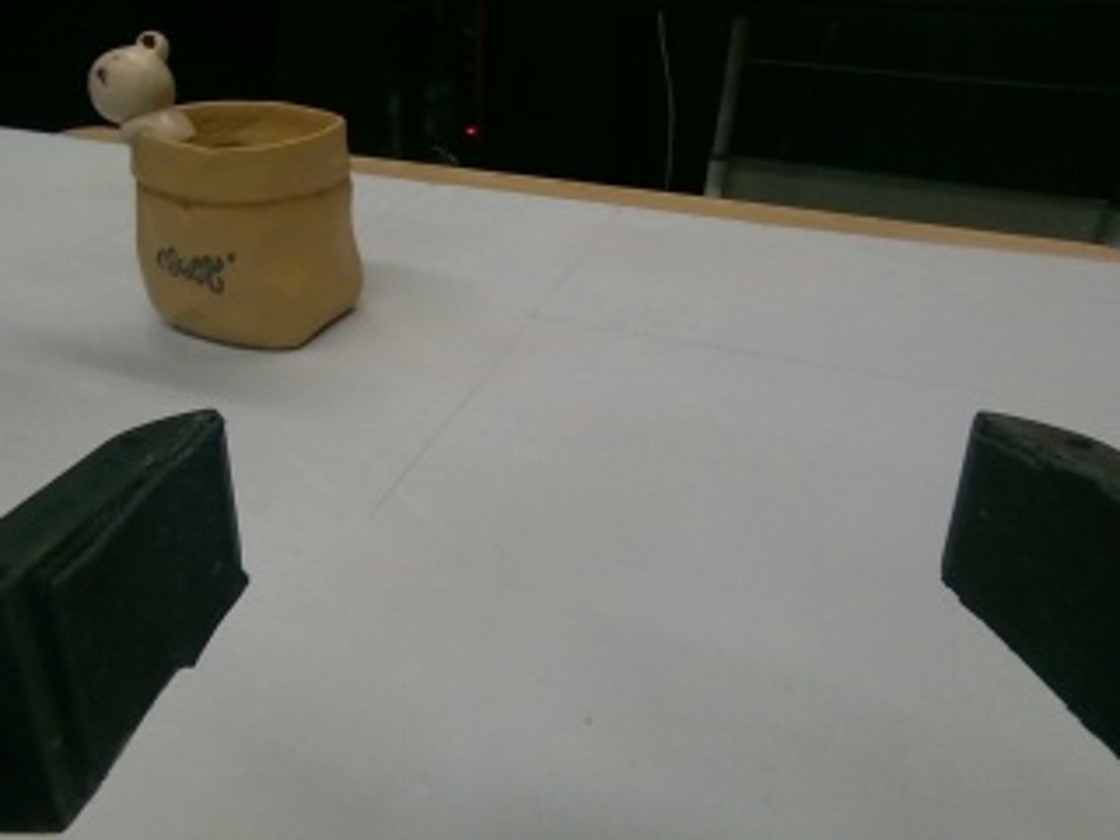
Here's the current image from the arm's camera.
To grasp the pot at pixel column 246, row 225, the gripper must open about 0.08 m.
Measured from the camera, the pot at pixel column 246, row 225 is 0.26 m away.
